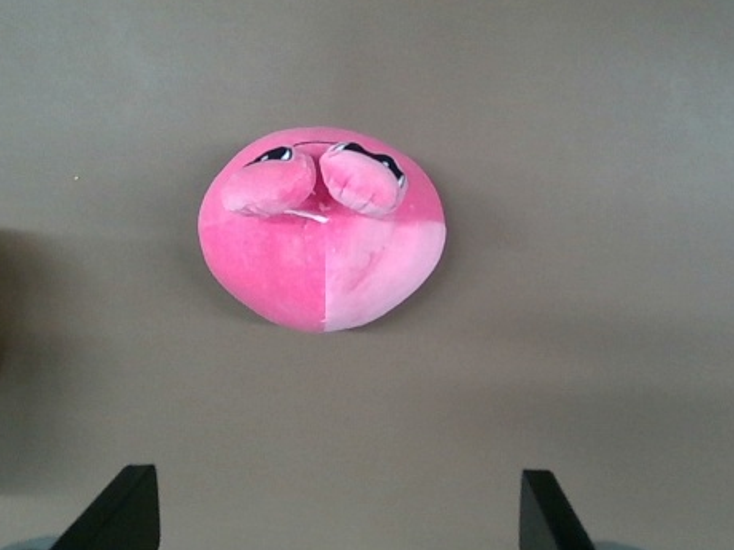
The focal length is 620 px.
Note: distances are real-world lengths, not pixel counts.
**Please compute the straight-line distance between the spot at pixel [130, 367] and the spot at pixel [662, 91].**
About 0.539 m.

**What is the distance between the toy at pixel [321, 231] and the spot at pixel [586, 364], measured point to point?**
About 0.296 m.

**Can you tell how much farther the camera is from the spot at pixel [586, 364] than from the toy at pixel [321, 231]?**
About 0.142 m.

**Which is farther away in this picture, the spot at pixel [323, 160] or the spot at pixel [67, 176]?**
The spot at pixel [67, 176].

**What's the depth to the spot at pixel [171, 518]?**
About 0.597 m.

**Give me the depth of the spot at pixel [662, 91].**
About 0.527 m.

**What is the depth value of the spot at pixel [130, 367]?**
About 0.574 m.

